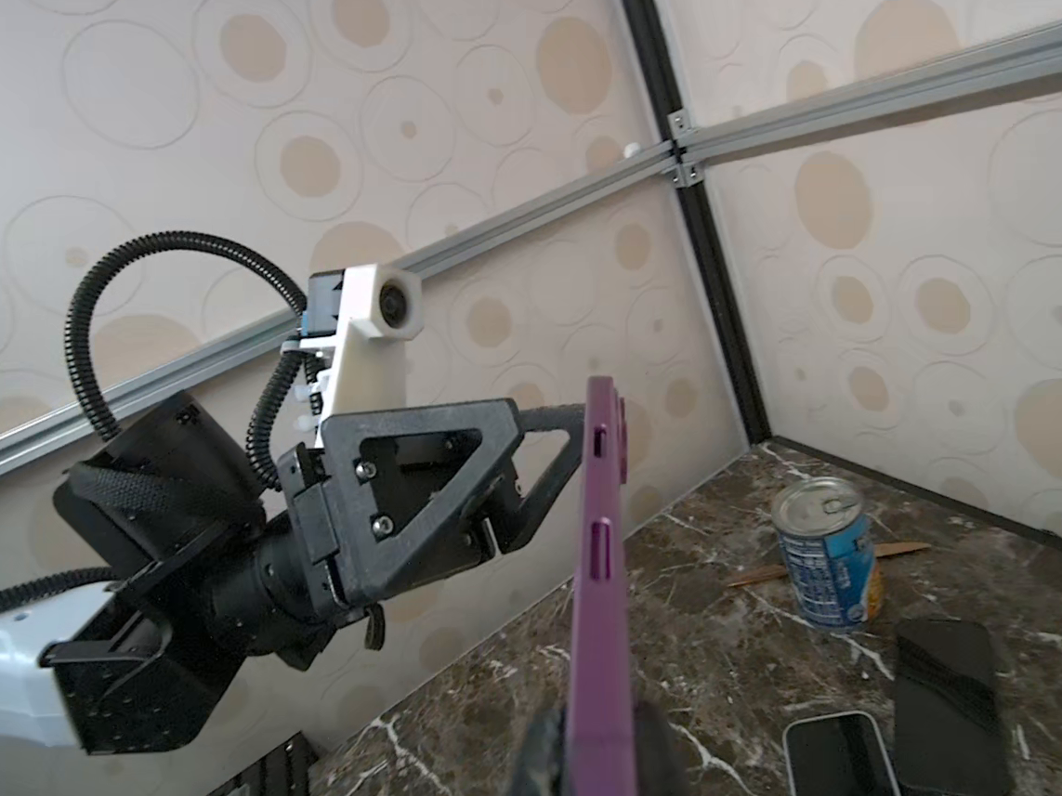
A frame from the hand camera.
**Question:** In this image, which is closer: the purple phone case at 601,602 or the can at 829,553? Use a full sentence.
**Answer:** Between the can at 829,553 and the purple phone case at 601,602, the nearer to the camera turns out to be the purple phone case.

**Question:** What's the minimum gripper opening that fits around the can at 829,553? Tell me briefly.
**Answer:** The width of the can at 829,553 is 79 millimetres.

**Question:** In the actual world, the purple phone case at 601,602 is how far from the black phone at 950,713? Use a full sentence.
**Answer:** The distance from the purple phone case at 601,602 to the black phone at 950,713 is 527 millimetres.

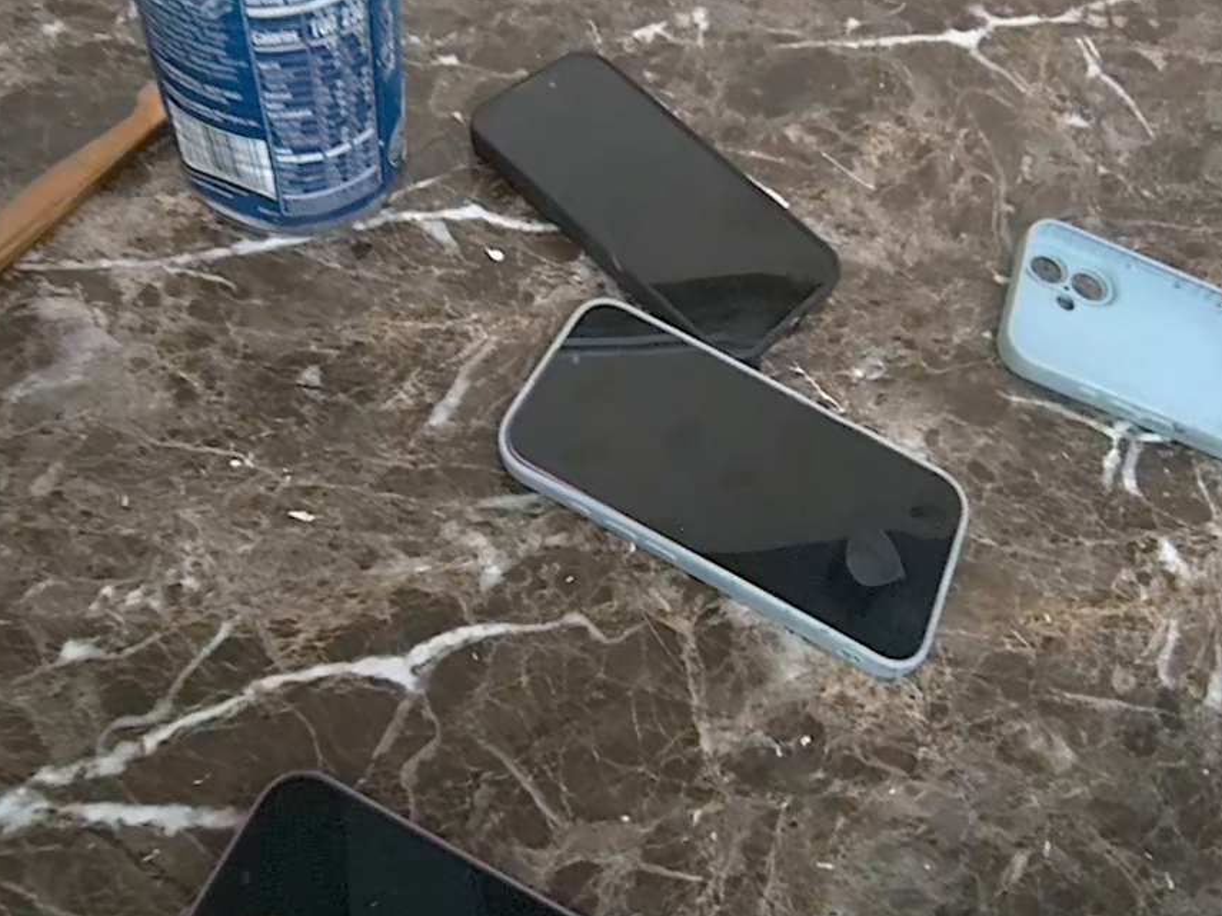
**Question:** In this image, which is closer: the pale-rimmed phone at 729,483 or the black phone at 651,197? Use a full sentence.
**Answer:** Between the black phone at 651,197 and the pale-rimmed phone at 729,483, the nearer to the camera turns out to be the pale-rimmed phone.

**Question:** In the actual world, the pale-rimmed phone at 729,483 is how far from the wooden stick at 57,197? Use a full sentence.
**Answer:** The distance from the pale-rimmed phone at 729,483 to the wooden stick at 57,197 is 256 millimetres.

